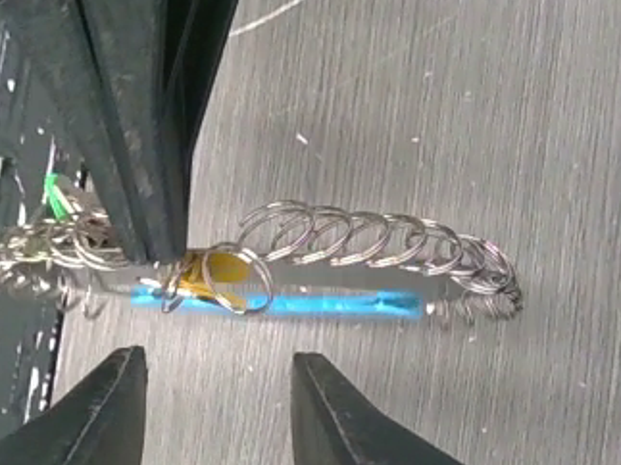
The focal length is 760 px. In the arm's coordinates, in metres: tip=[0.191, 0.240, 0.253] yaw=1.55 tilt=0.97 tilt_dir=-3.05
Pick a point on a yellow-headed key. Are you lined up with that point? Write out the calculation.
Yellow-headed key: at (227, 273)
Going straight down, the gripper lands at: (297, 353)
Offset right in the picture ~ -0.004 m
Offset up in the picture ~ 0.022 m
Picture right, in the arm's axes = (cos(yaw), sin(yaw)) = (cos(1.55), sin(1.55)) = (0.021, 1.000)
Picture up, in the arm's axes = (-sin(yaw), cos(yaw)) = (-1.000, 0.021)
Move = offset right * picture right + offset up * picture up = -0.004 * (0.021, 1.000) + 0.022 * (-1.000, 0.021) = (-0.022, -0.004) m
New position = tip + move = (0.191, 0.240) + (-0.022, -0.004) = (0.169, 0.236) m
Distance to move = sqrt((-0.022)**2 + (-0.004)**2) = 0.022 m
Lined up (within 0.02 m)? 0.022 >= 0.02, so no
